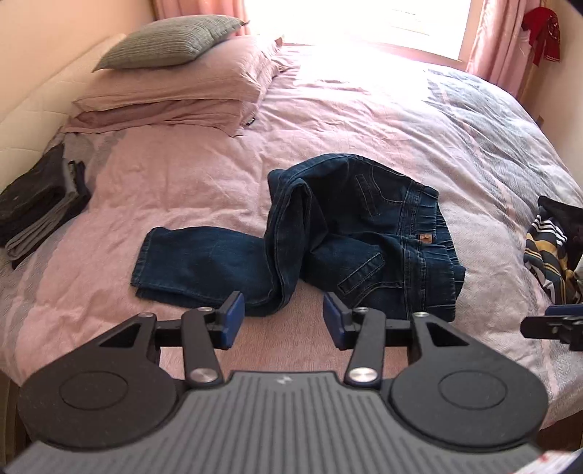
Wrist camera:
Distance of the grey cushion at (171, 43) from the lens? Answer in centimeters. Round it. approx. 57 cm
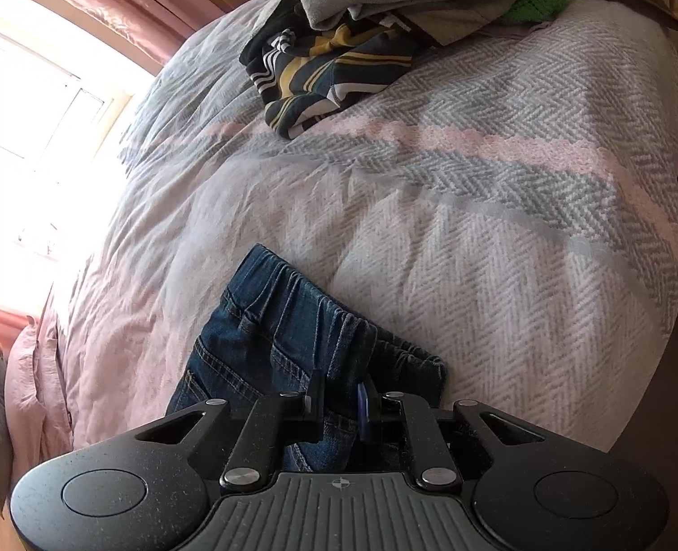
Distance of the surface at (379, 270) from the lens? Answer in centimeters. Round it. approx. 23 cm
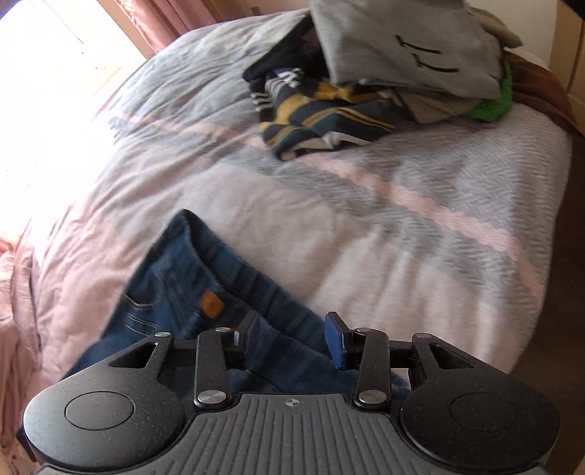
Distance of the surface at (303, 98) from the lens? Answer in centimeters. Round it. approx. 35 cm
